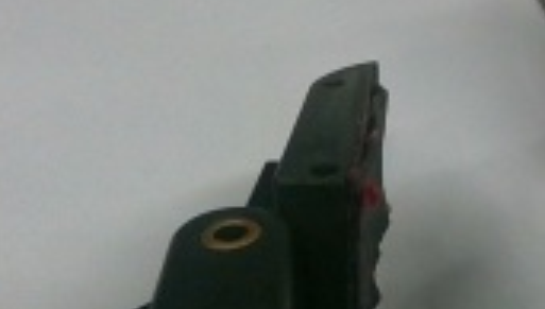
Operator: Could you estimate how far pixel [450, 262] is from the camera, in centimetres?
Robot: Approx. 12.0 cm
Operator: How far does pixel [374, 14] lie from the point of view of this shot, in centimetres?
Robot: Approx. 15.8 cm
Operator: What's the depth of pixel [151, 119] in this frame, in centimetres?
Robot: Approx. 14.6 cm
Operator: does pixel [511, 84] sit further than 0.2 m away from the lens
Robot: No
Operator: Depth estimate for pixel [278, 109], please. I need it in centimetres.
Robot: Approx. 14.4 cm
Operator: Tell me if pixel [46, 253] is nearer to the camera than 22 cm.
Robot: Yes
